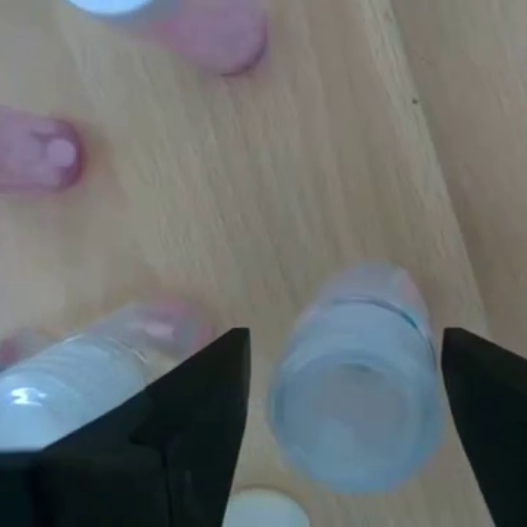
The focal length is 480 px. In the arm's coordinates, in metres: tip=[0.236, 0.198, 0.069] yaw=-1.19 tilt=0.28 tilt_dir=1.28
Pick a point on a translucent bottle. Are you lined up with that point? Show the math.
Translucent bottle: pixel (354, 397)
Where the gripper would land: (355, 345)
Offset right in the image ≈ 0.003 m
Offset up in the image ≈ 0.000 m
Image right, in the arm's axes = (cos(yaw), sin(yaw)) = (cos(-1.19), sin(-1.19)) = (0.372, -0.928)
Image up, in the arm's axes = (-sin(yaw), cos(yaw)) = (0.928, 0.372)
Move = offset right × image right + offset up × image up = 0.003 × (0.372, -0.928) + 0.000 × (0.928, 0.372) = (0.001, -0.003) m
Target = tip + move = (0.236, 0.198) + (0.001, -0.003) = (0.237, 0.195) m
Distance to move = √(0.001² + (-0.003)²) = 0.003 m
Lined up (within 0.02 m)? 0.003 < 0.02, so yes
